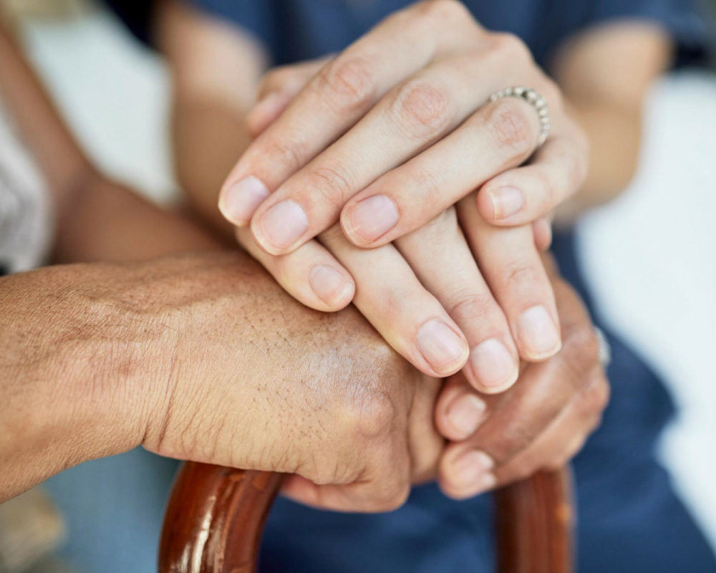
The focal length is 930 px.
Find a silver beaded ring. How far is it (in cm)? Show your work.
Position in the image: (533, 102)
Opposite edges: (505, 87), (548, 126)
Apparent size = sqrt((548 - 505)**2 + (126 - 87)**2) = 58 px
Real size ~ 1.8 cm
Depth = focal length * real size / apparent size = 930 * 1.8 / 58 = 28.9 cm
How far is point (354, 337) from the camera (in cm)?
25.9
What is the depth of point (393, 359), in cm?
25.9
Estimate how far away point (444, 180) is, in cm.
26.5
